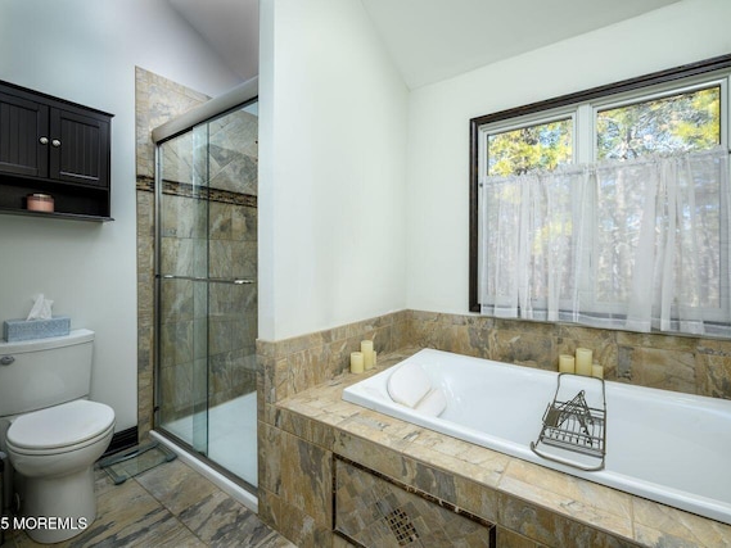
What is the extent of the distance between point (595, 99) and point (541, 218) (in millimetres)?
674

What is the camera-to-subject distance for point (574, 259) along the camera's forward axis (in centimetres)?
187

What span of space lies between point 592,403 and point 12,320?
119 inches

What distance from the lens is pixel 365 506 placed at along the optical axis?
1286 mm

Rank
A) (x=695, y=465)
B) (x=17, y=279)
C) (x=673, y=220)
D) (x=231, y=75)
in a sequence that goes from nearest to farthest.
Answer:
1. (x=695, y=465)
2. (x=673, y=220)
3. (x=17, y=279)
4. (x=231, y=75)

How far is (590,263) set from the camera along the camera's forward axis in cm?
183

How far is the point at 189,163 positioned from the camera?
231cm

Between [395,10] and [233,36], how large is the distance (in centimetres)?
137

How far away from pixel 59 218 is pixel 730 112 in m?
3.48

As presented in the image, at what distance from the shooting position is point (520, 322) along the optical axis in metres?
2.08

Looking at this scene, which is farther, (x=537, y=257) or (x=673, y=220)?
(x=537, y=257)

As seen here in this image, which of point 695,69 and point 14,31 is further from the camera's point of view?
point 14,31

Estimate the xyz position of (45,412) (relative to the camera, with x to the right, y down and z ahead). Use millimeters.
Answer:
(-1592, 692, 1751)

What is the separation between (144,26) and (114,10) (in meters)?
0.17

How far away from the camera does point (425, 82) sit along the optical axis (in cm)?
241

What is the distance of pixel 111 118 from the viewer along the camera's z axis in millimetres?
2126

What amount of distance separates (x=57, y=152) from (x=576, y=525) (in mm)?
2786

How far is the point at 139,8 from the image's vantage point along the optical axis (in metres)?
2.36

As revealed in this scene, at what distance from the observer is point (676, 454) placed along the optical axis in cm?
142

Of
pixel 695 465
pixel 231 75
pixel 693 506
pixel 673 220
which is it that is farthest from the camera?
pixel 231 75

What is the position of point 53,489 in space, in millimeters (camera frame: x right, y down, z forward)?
(-1411, 977, 1589)

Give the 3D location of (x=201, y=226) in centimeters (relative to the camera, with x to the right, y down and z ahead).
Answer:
(-108, -31, 228)

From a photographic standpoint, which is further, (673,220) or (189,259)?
(189,259)
